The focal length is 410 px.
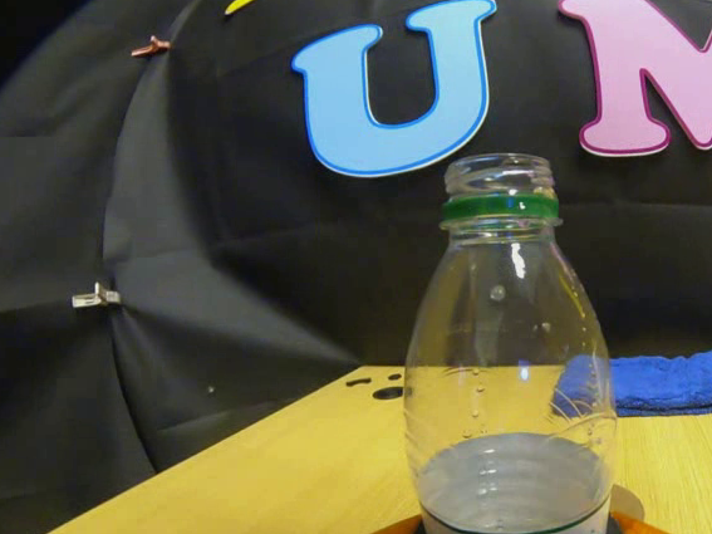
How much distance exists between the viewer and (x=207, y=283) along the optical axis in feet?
2.503

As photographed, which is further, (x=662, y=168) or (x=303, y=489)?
(x=662, y=168)

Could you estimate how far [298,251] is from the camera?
2.229ft

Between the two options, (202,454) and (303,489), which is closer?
(303,489)

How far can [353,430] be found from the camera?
1.529 feet

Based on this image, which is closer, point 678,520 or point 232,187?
point 678,520

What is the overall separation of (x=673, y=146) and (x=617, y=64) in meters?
0.145

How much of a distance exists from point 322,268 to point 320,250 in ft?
0.108

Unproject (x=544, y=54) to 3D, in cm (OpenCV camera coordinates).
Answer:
(20.0, -32.9, 42.8)

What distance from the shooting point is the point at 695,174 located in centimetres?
36.7

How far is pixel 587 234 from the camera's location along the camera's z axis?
454 millimetres

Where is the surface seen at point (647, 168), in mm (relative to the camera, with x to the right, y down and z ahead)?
(336, -157, 396)

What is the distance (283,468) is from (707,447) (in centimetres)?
43.9

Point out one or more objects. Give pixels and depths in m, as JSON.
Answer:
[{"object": "bottle", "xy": [514, 429], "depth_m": 0.078}]

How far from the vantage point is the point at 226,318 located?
0.761 metres

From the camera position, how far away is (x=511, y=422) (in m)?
0.079

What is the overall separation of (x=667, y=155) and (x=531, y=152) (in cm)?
17.3

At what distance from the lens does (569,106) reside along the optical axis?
0.427 m
